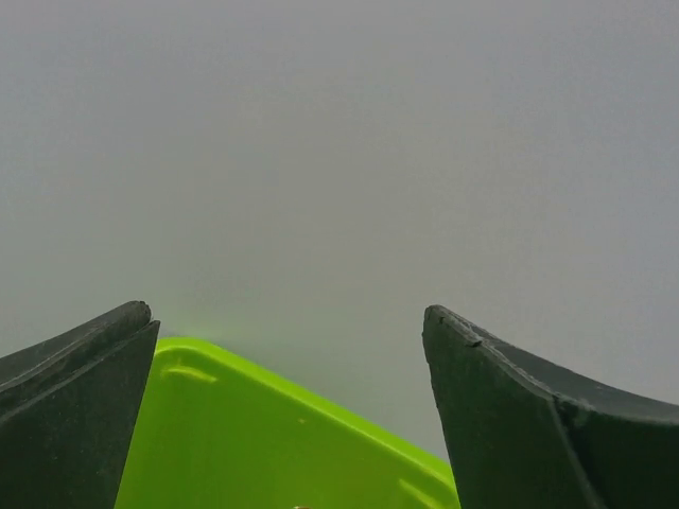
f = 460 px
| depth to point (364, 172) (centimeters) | 36.8 |
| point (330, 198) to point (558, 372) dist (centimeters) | 29.3 |
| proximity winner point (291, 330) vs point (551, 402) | point (551, 402) |
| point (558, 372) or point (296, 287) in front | point (558, 372) |
